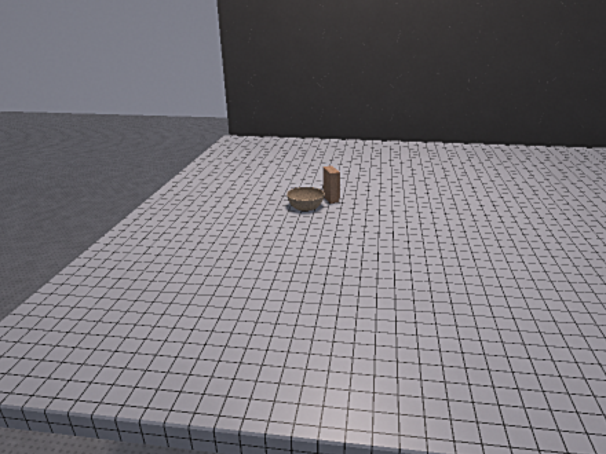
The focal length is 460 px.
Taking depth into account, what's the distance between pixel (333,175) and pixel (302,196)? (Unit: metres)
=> 0.071 metres
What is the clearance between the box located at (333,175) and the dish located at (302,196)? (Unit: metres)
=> 0.011 metres
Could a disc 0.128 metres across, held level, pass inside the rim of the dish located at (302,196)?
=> no
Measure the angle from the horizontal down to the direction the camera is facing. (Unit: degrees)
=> 26°
